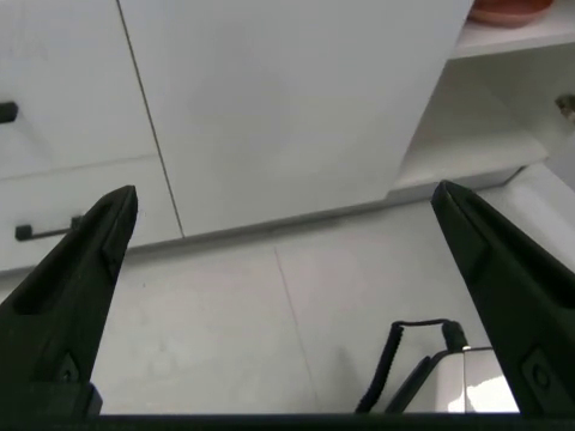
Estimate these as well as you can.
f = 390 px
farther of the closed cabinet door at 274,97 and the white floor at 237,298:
white floor
